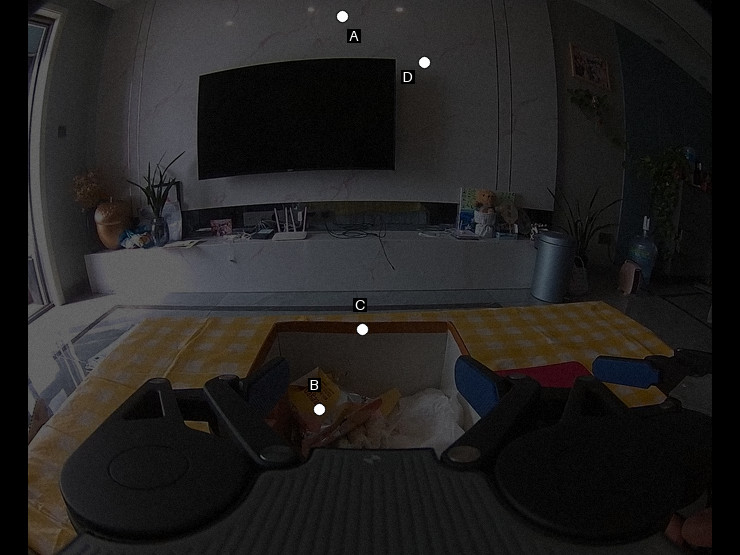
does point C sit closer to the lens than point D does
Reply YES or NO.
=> YES.
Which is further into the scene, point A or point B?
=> point A
